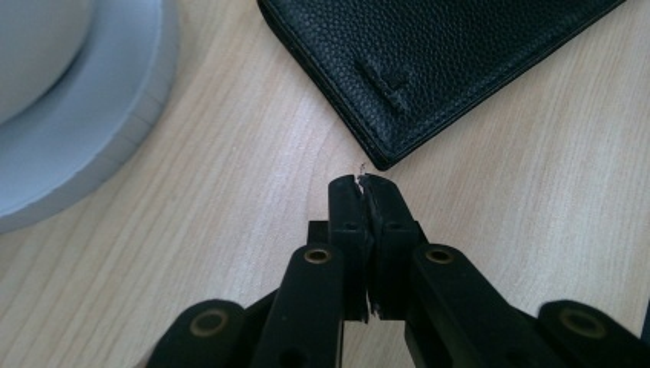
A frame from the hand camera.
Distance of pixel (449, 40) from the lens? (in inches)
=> 5.4 in
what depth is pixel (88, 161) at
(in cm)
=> 12.7 cm
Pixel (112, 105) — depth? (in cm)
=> 13.3 cm
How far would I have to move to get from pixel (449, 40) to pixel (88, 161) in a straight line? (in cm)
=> 15.2 cm
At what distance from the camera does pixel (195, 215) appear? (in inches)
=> 5.4 in
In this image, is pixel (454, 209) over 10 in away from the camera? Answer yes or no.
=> no
